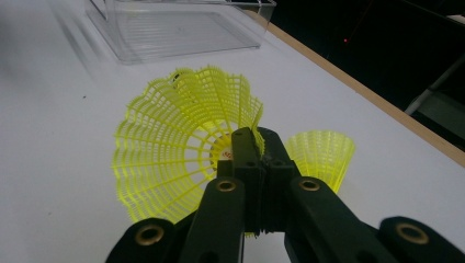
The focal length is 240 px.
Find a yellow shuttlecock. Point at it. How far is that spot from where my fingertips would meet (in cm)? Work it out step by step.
Where the fingertips would meet: at (250, 145), depth ≈ 11.2 cm
Yellow shuttlecock: at (320, 149), depth ≈ 20.2 cm
Forward = object depth − fingertip depth = 20.2 − 11.2 = 9.0 cm
Right of the fingertips ≈ 6.6 cm
Down from the fingertips ≈ 0.9 cm
Total distance = √(forward² + right² + down²) = √(9.0² + 6.6² + 0.9²) = 11.2 cm
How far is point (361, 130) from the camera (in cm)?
32.5
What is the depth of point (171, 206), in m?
0.119
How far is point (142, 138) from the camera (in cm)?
12.6
